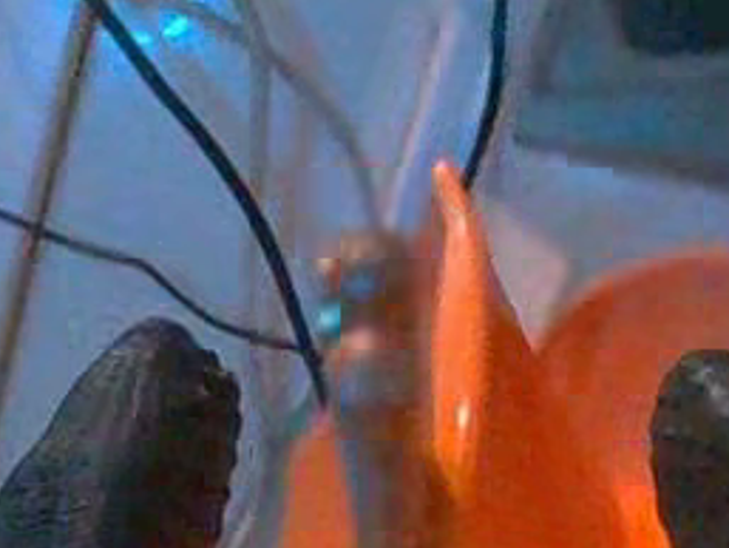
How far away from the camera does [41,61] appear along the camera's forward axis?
0.53 metres

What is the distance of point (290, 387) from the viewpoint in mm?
554

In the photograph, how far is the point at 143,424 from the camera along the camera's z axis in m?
0.08

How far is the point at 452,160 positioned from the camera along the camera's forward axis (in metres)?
0.54

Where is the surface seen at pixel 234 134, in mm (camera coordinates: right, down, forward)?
(-62, -64, 545)

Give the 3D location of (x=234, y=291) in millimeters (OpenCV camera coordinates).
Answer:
(-62, 10, 550)

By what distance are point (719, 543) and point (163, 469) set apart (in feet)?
0.14

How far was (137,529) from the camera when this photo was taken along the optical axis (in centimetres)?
7.3

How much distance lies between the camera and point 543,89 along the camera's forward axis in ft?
1.52

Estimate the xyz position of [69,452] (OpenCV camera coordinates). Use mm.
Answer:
(-20, 13, 79)

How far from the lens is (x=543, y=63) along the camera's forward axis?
473mm

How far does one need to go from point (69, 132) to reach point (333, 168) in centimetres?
12.5

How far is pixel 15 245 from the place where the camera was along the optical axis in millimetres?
542

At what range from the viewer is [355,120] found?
54.5 centimetres
